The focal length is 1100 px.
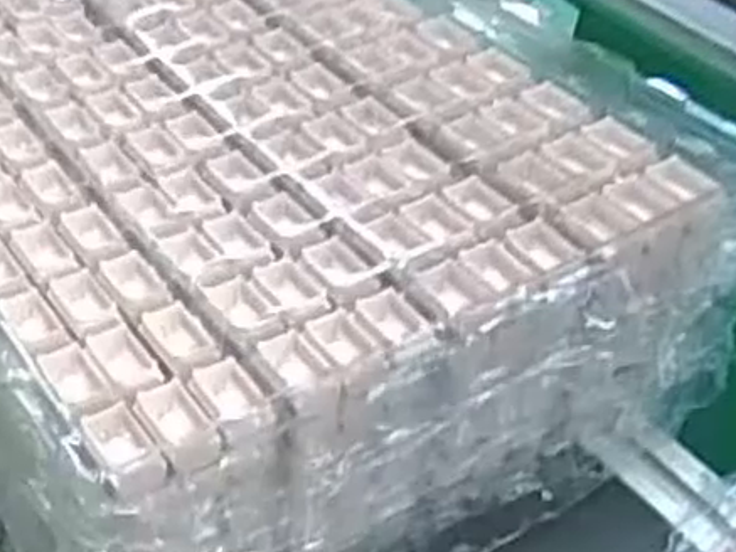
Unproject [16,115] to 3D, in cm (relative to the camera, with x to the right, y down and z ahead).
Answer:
(-18.5, -8.6, 57.2)

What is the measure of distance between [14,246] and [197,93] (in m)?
0.150

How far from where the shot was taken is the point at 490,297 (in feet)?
1.537

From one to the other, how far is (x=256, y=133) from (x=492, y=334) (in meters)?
0.166

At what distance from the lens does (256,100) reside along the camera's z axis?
593 millimetres

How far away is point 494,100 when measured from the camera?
0.595 meters

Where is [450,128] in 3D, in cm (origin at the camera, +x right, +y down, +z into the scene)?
(3.8, -7.1, 57.3)

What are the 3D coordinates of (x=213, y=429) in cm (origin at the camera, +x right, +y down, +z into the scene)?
(-5.9, 5.8, 41.3)

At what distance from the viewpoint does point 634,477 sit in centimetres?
58.3

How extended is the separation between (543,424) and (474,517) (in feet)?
0.189

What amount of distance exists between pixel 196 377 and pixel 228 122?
0.185 meters

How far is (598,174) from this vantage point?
1.789 ft

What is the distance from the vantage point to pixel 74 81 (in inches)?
23.55

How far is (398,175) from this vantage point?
0.542 metres

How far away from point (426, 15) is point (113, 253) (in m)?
0.256

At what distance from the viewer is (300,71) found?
614 mm

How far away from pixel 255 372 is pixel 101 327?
71 mm

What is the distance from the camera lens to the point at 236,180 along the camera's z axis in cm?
53.7
